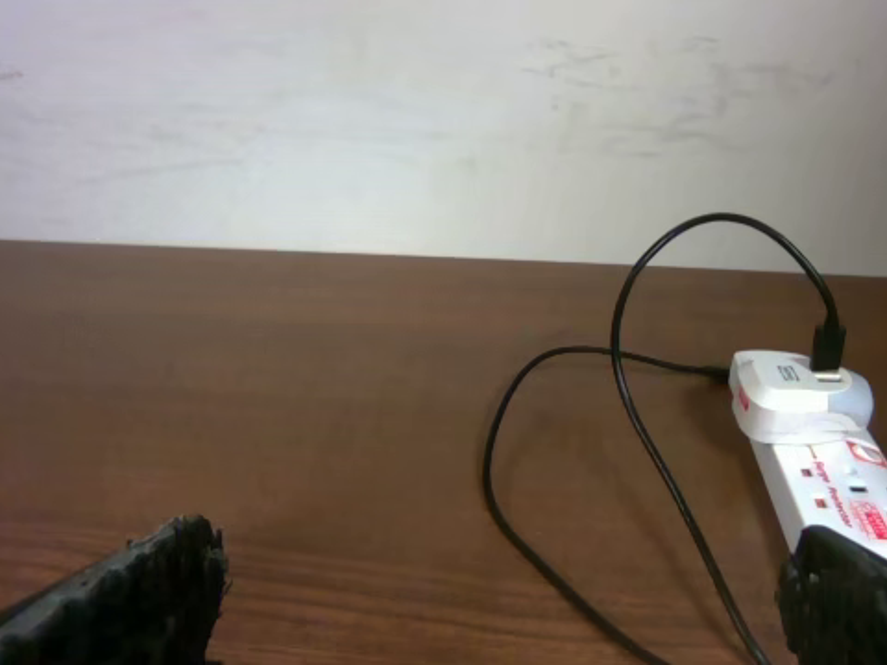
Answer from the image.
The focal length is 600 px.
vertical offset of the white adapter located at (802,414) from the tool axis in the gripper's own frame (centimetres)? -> Down 10.7 cm.
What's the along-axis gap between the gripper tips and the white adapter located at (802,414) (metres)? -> 0.210 m.
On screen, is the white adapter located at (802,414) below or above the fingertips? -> Above.
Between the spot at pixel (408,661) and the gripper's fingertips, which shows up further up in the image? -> The gripper's fingertips.
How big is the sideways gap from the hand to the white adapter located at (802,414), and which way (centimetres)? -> Right 16.1 cm.
